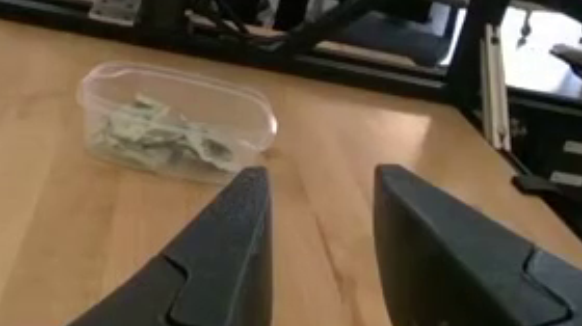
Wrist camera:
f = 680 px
Operator: What is the distance between the table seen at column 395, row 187 and the bin seen at column 244, row 115, measured point to point? Tell me briefly.
Robot: Close to 44.7 cm.
Operator: Longest side of the bin — how long? Tell me briefly.
Robot: Around 14.1 cm, longest side.
Operator: Between the table and the sachets, which is at greater depth? Answer in a sentence.
Robot: That would be the sachets.
